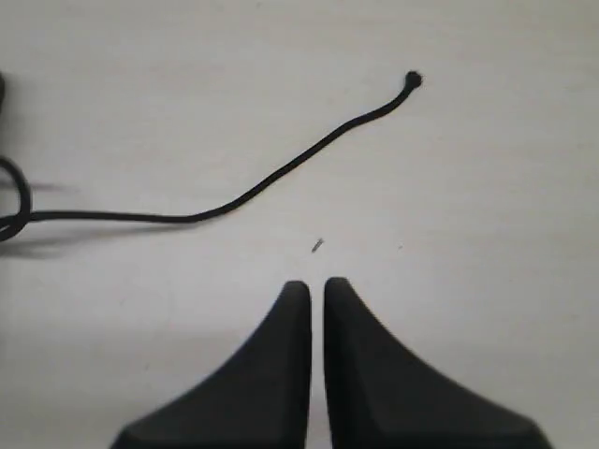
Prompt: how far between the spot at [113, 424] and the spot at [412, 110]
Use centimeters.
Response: Straight line: 37.0 cm.

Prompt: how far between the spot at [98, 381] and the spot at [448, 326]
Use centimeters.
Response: Straight line: 28.8 cm.

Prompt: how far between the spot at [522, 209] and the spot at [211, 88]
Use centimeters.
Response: Straight line: 31.5 cm.

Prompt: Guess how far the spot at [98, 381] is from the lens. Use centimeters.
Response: The depth is 34.9 cm.

